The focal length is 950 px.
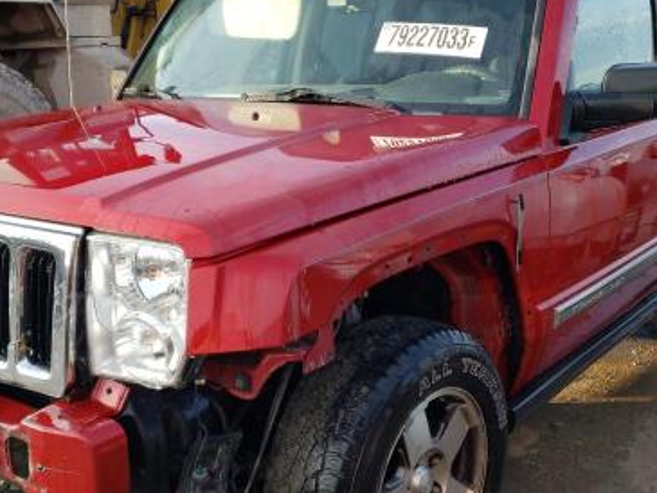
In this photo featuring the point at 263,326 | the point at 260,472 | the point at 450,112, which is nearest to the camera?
the point at 263,326

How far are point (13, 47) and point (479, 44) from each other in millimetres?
3430

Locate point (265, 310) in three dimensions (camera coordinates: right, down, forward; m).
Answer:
(-0.14, 0.14, 2.09)

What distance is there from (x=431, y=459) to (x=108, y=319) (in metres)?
1.11

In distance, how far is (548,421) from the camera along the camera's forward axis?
4.31 meters

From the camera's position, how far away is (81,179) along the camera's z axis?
238 centimetres

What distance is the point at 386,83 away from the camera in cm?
332

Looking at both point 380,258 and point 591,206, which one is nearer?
point 380,258

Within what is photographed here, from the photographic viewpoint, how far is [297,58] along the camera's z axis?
11.8 ft

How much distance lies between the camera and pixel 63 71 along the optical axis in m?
5.84

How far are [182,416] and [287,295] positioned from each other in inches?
16.5

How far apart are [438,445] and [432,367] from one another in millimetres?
319

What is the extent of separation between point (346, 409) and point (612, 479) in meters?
1.82

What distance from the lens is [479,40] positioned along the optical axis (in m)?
3.26

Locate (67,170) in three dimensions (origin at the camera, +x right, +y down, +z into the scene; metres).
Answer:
(-0.69, -0.20, 2.48)

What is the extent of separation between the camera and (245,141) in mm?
2750

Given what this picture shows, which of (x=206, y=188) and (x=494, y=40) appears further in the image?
(x=494, y=40)

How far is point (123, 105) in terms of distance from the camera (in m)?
3.59

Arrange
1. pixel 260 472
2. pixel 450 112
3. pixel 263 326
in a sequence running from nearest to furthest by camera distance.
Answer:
pixel 263 326 → pixel 260 472 → pixel 450 112

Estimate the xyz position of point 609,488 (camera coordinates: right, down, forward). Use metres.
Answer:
(1.09, 0.94, 3.68)

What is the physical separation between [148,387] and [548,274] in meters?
1.58

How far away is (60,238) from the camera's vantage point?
7.21 feet

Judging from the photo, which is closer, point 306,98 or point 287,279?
point 287,279
